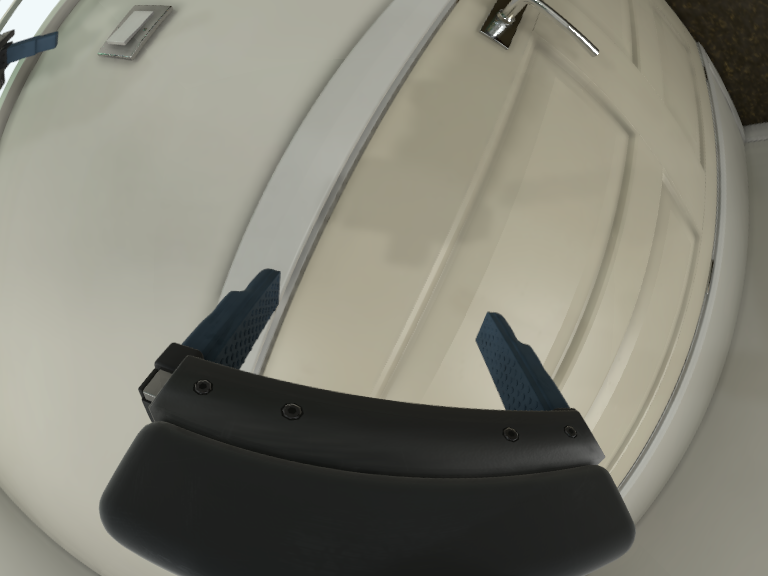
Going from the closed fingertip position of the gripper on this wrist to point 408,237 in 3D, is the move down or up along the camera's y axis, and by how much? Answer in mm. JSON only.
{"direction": "up", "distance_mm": 56}

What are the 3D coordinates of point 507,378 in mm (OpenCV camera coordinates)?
(55, 40, 118)

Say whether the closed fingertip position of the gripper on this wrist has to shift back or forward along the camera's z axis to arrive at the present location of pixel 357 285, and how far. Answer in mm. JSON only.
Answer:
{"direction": "forward", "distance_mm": 107}

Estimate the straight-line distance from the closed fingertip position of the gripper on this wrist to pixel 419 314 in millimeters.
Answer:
134

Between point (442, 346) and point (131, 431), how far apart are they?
0.39 meters

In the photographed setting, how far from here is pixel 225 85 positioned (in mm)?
210

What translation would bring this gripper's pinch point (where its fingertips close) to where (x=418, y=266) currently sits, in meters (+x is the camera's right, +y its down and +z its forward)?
(0.032, -0.030, 0.114)

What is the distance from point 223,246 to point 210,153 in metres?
0.09

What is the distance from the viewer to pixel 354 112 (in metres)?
0.23

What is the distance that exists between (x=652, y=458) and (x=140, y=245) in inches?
42.23

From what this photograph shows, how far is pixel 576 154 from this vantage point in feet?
0.94

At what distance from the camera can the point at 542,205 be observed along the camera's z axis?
0.29 meters

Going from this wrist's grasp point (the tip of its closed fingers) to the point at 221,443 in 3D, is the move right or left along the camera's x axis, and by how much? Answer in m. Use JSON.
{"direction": "left", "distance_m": 0.030}

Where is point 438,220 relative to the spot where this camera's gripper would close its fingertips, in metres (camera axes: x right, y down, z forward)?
(0.051, -0.073, 0.112)

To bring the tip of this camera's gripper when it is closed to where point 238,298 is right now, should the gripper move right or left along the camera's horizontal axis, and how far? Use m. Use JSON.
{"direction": "left", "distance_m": 0.059}

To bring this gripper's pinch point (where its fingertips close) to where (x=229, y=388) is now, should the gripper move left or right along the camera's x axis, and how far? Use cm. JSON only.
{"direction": "left", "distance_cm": 3.4}

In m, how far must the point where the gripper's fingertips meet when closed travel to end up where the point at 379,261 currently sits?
0.11

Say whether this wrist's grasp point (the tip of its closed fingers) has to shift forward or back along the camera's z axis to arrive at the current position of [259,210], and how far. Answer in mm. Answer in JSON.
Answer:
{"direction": "forward", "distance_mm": 70}

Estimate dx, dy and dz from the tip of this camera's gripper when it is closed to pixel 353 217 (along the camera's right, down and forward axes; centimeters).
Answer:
(-2.7, -7.2, 9.9)

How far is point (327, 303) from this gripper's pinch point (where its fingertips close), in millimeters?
116
